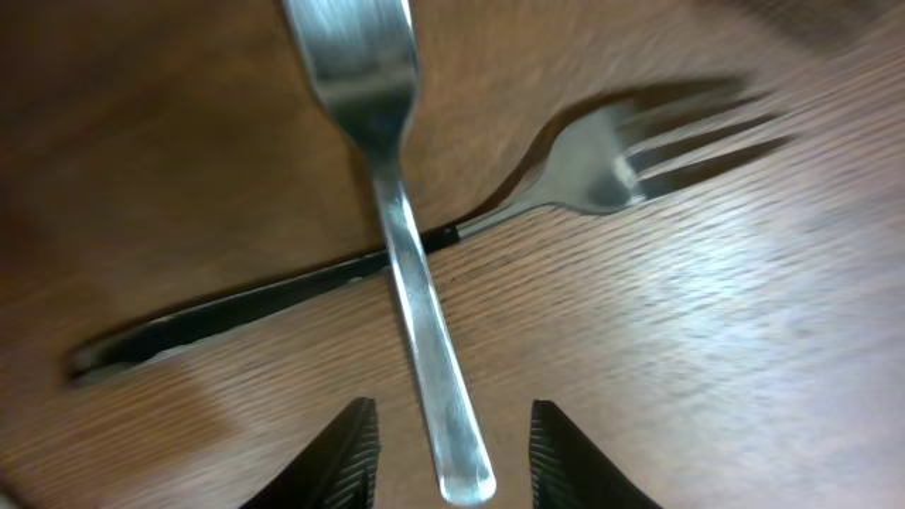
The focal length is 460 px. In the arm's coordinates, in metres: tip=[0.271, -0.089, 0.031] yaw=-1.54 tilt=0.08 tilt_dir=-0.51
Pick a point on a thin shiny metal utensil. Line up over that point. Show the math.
Thin shiny metal utensil: at (354, 33)
Going straight down, the gripper lands at: (442, 326)
Error right in the image ≈ -0.021 m
Error up in the image ≈ 0.076 m
Image right, in the arm's axes = (cos(yaw), sin(yaw)) = (cos(-1.54), sin(-1.54)) = (0.031, -1.000)
Image up, in the arm's axes = (-sin(yaw), cos(yaw)) = (1.000, 0.031)
Move = error right × image right + error up × image up = -0.021 × (0.031, -1.000) + 0.076 × (1.000, 0.031) = (0.075, 0.023) m
Goal = tip + move = (0.271, -0.089) + (0.075, 0.023) = (0.346, -0.066) m
Distance to move = √(0.075² + 0.023²) = 0.078 m
Lined up already (within 0.02 m)? 0.078 ≥ 0.02, so no
